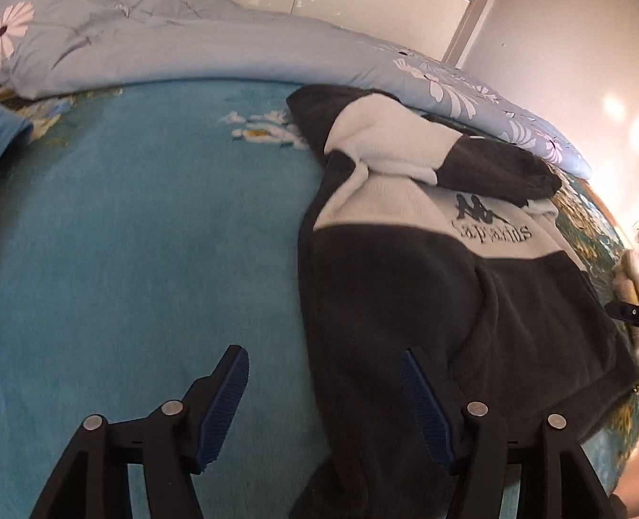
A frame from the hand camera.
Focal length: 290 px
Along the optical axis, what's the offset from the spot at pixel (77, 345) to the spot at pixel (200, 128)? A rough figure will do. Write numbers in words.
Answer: seventeen centimetres
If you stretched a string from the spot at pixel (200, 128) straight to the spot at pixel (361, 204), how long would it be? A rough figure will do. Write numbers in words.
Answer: twenty-one centimetres
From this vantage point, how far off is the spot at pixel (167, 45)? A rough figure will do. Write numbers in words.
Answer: thirty-four centimetres
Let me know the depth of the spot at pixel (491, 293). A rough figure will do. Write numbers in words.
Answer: nineteen centimetres
